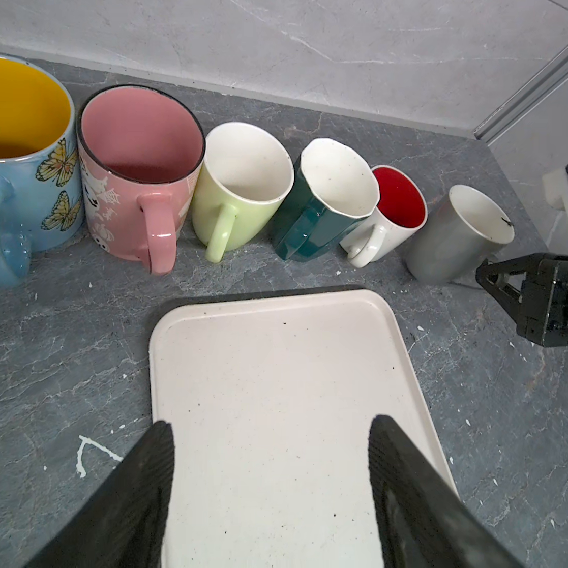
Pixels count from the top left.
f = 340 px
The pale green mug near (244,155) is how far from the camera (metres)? ~0.323 metres.
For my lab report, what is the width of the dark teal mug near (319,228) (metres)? ~0.066 metres.
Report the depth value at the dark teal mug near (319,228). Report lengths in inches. ~12.4 inches.
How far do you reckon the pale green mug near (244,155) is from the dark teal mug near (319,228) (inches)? ~3.7 inches.
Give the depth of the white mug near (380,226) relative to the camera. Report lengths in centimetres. ~37.0 centimetres.
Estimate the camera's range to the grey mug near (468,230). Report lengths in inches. ~14.0 inches.
